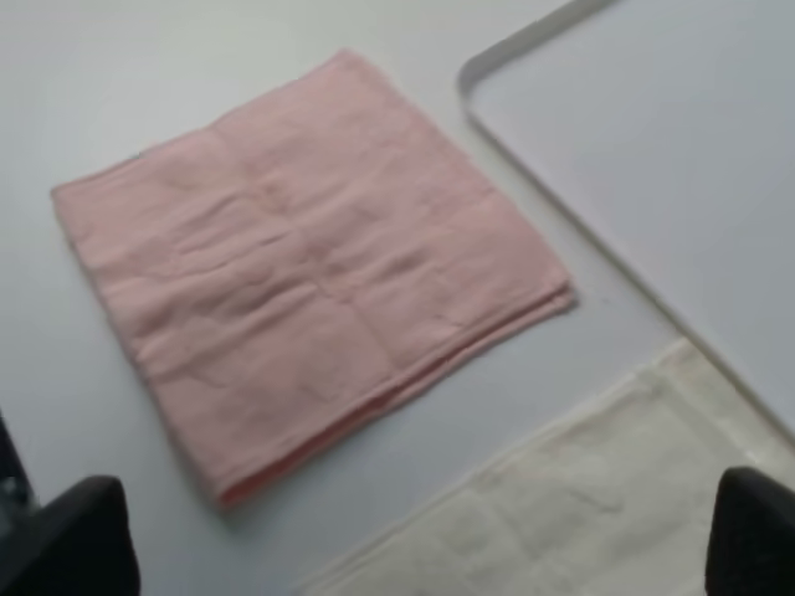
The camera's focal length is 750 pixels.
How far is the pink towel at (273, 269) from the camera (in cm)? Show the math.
Physical span ≈ 24.0 cm
Edges: (129, 355), (464, 158)
Apparent span = √((464 − 129)² + (355 − 158)²) = 389 px
Depth = focal length × physical span ÷ apparent span = 750 × 24.0 ÷ 389 = 46.3 cm
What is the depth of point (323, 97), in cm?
52.4
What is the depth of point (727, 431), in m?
0.385
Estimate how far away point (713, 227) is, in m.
0.444
